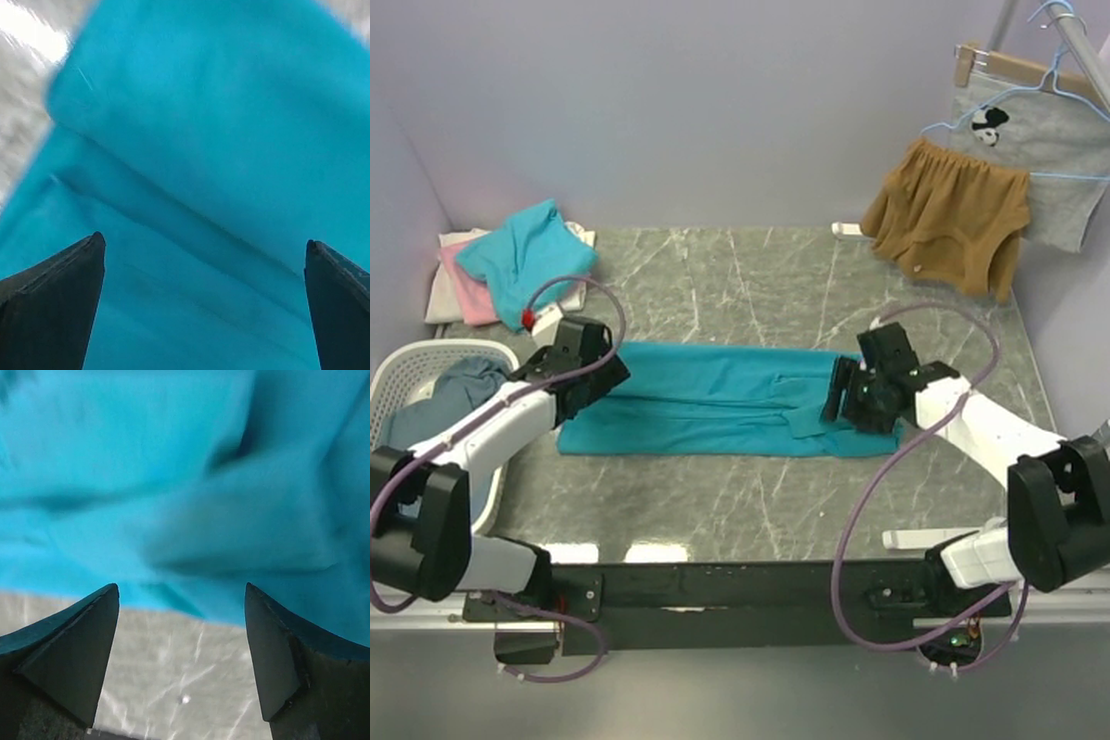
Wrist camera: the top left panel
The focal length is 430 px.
Lateral offset direction of the teal tee at (288, 184) relative to the TCP: left or right? Reply in plain English.
Right!
what's the forward distance to the teal tee at (288, 184) from the fingertips along the gripper's pointing direction
Reply in plain English.
6.6 centimetres ahead.
